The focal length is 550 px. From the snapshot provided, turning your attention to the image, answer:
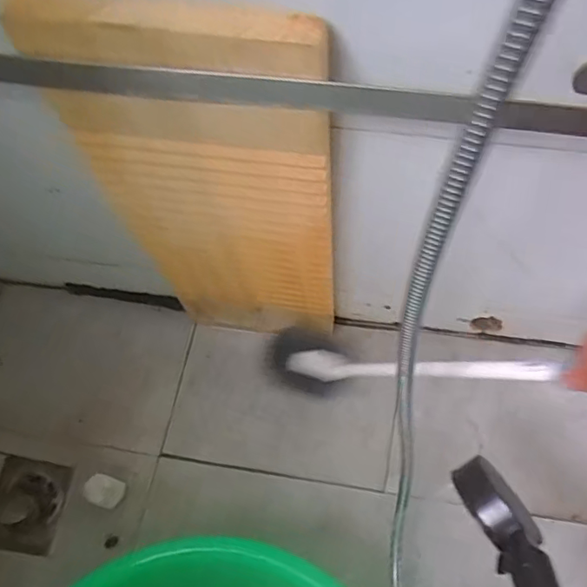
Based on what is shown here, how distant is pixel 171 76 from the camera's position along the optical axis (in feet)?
1.193

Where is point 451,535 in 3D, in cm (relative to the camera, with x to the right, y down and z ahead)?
(20.0, 30.6, 66.2)

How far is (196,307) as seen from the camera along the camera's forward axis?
75.2 cm

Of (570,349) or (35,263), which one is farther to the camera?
(35,263)

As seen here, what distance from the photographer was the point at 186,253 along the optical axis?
0.611 meters

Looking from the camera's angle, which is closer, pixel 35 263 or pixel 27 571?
pixel 27 571

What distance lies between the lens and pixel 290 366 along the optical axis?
67.8 centimetres

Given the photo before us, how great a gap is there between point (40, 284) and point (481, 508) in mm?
704

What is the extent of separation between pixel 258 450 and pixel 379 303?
9.99 inches

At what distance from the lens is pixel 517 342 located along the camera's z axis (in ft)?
2.427

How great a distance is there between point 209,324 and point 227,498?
9.44 inches

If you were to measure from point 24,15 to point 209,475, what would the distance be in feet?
1.815

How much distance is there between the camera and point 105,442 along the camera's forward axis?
2.465ft

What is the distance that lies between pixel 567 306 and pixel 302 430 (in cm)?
36.8

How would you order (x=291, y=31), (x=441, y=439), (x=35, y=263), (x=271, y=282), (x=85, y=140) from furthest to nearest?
(x=35, y=263) > (x=441, y=439) > (x=271, y=282) > (x=85, y=140) > (x=291, y=31)

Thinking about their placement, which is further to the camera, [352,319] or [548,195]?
[352,319]

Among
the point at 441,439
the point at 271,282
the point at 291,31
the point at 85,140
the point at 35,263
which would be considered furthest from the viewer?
the point at 35,263

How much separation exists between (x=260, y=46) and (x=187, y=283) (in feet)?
1.303

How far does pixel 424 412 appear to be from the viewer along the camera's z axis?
73.1cm

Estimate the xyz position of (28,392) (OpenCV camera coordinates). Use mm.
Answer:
(-369, 140, 788)

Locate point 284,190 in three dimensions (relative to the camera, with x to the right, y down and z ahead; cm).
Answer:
(-0.7, -8.6, 46.7)

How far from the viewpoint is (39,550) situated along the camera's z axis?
71.1 centimetres

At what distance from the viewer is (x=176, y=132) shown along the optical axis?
1.405ft
